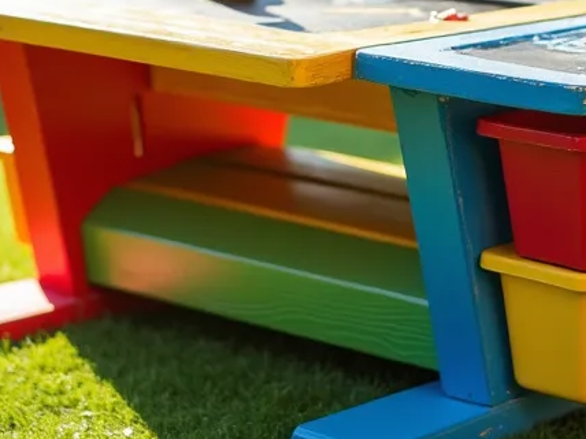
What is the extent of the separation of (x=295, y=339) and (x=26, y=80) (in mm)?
696

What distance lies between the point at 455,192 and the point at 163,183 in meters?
0.98

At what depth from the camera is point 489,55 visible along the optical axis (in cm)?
267

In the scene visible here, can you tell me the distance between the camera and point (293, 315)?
3.12m

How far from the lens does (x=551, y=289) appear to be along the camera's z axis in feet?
8.84

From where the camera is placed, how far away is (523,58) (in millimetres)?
2668

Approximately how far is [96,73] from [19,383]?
70 cm

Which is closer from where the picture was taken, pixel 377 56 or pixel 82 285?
pixel 377 56

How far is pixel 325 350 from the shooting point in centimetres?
329

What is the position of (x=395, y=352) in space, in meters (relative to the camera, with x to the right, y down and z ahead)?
(0.17, 0.22, 2.98)

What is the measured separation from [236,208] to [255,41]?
754 millimetres

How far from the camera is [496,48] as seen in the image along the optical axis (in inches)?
108

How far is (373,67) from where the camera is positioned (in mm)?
2643

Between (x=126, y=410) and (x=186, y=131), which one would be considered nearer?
(x=126, y=410)

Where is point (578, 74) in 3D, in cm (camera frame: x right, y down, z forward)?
(40, -20, 247)

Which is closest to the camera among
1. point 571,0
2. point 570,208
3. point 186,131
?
point 570,208

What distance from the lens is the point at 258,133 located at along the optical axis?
384cm

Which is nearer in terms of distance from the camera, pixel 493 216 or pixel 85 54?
pixel 493 216

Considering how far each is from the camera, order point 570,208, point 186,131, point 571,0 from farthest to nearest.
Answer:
point 186,131, point 571,0, point 570,208

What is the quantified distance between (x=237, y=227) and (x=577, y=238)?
0.87 meters

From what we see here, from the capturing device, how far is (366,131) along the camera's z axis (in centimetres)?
491

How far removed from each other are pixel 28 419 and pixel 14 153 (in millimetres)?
721

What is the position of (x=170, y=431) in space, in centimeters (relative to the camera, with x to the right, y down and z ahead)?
(-19, 33, 286)
